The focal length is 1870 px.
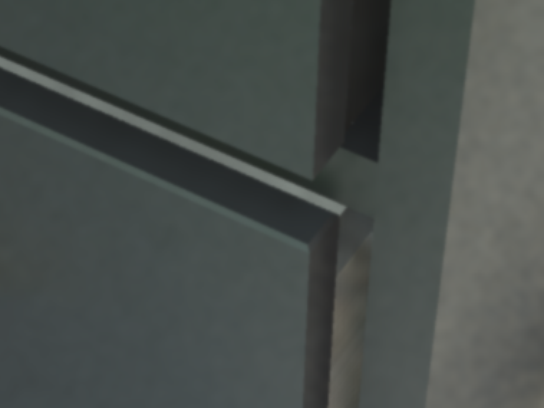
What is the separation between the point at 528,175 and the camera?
0.395 metres

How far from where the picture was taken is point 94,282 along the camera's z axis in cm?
40.9

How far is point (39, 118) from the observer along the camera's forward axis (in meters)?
0.385

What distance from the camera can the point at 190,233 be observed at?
37.9 centimetres

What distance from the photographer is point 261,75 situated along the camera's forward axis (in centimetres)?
33.6

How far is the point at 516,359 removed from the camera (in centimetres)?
45.6

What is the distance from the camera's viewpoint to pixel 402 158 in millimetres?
348
